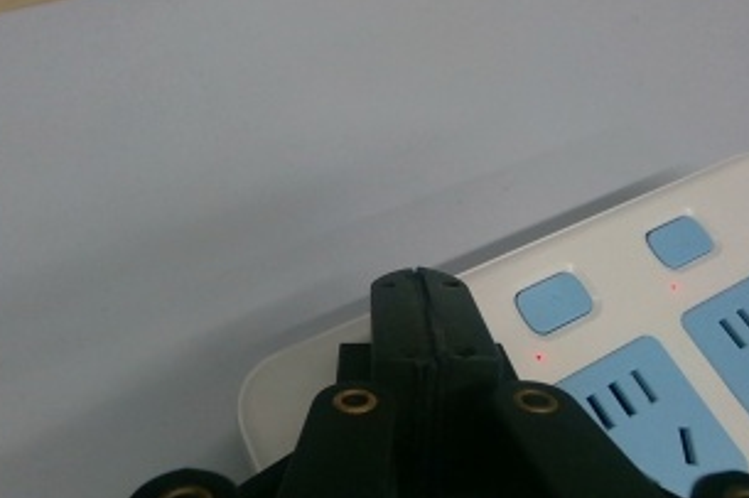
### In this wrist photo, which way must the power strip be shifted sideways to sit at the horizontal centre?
left

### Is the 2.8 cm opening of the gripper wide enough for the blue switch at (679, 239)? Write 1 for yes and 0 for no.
1

